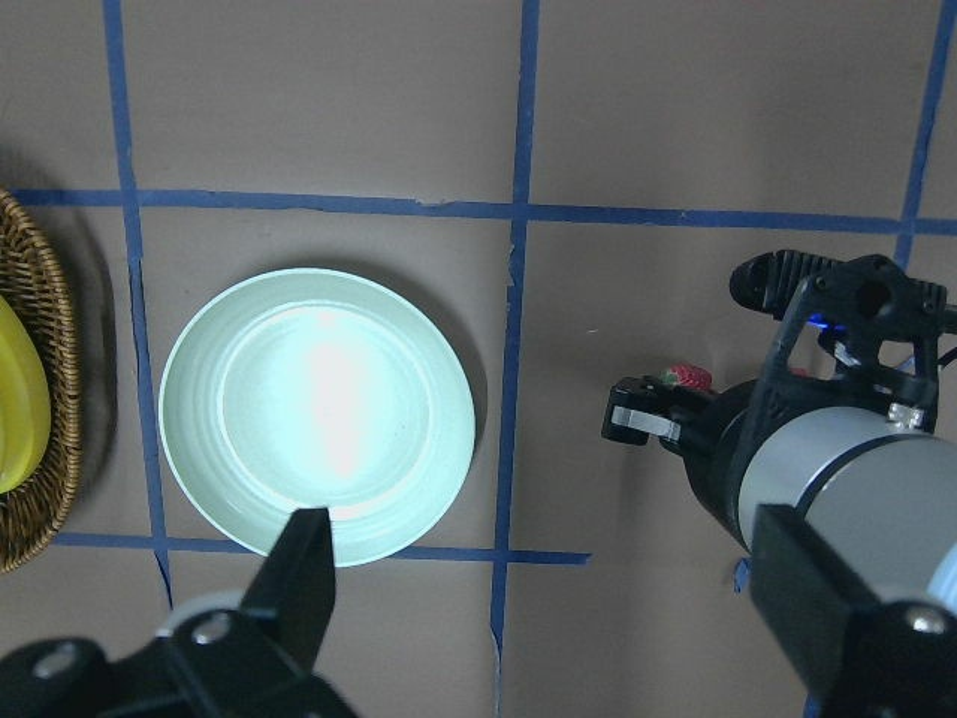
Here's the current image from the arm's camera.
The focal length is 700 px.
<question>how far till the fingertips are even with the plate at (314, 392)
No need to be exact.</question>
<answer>29 cm.</answer>
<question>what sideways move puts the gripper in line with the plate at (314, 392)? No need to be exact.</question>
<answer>Left: 13 cm.</answer>
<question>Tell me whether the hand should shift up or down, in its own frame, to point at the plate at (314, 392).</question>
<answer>Down.</answer>
